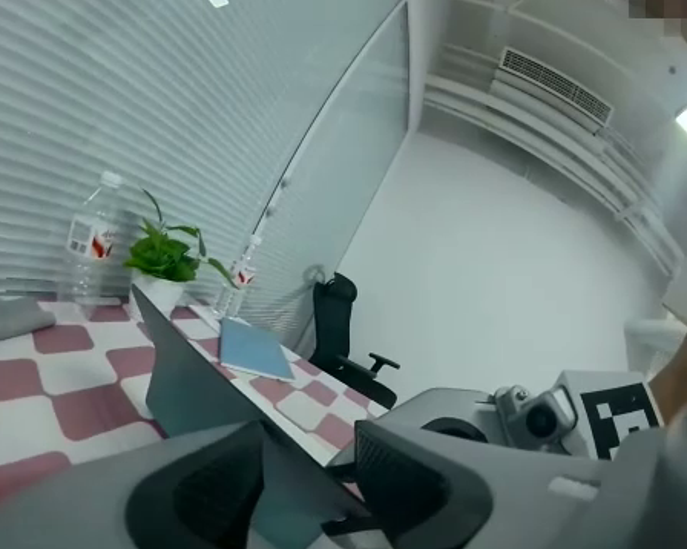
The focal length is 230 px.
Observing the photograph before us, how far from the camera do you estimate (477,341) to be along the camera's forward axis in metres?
1.660

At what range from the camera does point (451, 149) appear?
1928 millimetres

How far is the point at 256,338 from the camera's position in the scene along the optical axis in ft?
1.661

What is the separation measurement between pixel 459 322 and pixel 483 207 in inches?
38.06

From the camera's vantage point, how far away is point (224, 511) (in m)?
0.054

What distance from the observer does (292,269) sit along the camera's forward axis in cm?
109.4

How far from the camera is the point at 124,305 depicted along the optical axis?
33.1 cm

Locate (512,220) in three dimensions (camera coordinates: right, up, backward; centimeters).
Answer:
(142.7, 49.0, -178.1)

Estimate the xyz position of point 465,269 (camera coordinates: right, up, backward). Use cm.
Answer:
(95.1, 5.9, -175.1)

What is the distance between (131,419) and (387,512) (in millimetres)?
256

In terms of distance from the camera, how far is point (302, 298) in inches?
55.67

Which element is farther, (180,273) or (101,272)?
(180,273)

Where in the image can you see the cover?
[183, 374]

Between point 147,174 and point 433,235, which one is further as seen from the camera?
point 433,235

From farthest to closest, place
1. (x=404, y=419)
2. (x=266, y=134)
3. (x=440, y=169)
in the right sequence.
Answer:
1. (x=440, y=169)
2. (x=266, y=134)
3. (x=404, y=419)

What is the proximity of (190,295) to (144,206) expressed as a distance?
277 millimetres

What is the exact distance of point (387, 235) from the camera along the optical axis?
1834 millimetres

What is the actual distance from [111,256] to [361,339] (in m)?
1.647
